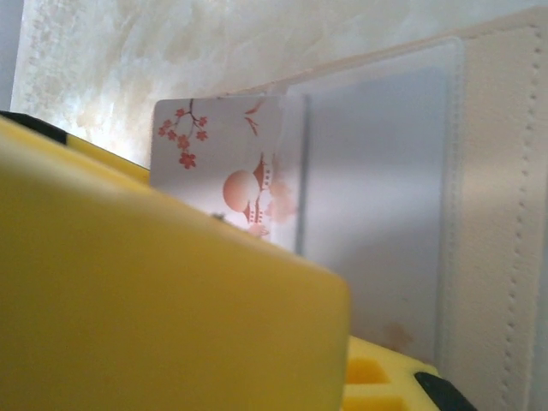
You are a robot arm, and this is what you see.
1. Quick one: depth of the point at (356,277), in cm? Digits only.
9.4
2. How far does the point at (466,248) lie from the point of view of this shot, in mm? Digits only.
77
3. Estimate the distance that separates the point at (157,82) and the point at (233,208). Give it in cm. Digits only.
11.1
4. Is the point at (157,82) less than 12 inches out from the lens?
Yes.
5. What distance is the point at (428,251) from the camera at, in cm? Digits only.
8.2
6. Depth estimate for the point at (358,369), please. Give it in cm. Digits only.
7.1
